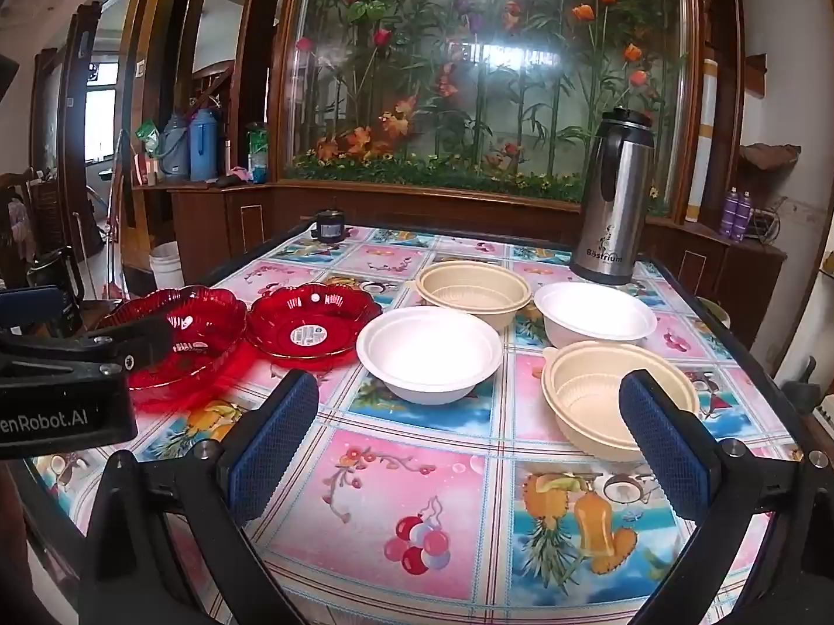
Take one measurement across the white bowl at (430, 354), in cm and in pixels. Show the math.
Real size ≈ 12.5 cm
Edge pixels: (358, 355), (501, 355)
Size in the image = 501 − 358 = 143 px
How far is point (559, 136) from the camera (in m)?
1.390
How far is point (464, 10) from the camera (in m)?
1.197
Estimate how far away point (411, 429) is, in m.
0.273
